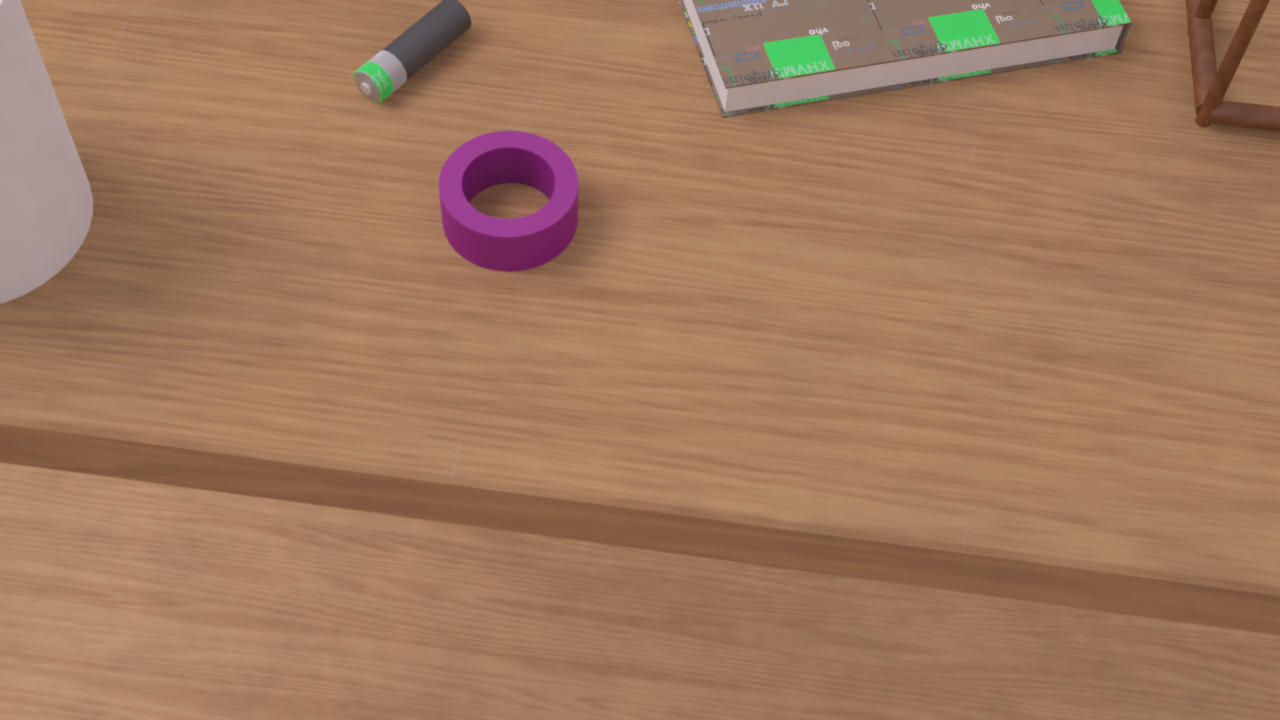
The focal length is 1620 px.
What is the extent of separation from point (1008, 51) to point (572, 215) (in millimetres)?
184

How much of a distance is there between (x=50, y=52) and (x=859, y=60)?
0.30 meters

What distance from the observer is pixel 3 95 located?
48.5 cm

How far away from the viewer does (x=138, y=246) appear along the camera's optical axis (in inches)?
21.86

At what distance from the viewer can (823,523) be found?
0.50m

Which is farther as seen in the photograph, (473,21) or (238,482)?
(473,21)

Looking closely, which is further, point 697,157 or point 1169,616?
point 697,157

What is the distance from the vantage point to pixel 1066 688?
1.33 metres

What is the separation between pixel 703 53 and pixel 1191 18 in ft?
0.62

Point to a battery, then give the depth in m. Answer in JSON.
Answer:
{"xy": [412, 50], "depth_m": 0.594}

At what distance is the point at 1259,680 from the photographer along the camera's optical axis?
133.6cm

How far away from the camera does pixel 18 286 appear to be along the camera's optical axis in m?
0.54

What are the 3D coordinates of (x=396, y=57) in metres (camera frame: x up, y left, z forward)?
(0.110, 0.089, 0.591)

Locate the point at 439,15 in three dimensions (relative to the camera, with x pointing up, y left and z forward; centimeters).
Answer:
(12.8, 7.5, 60.3)

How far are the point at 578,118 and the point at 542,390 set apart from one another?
12.0cm

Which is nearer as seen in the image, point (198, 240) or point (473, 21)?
point (198, 240)

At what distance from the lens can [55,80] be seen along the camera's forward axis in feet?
1.96

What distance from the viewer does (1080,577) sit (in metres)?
0.51
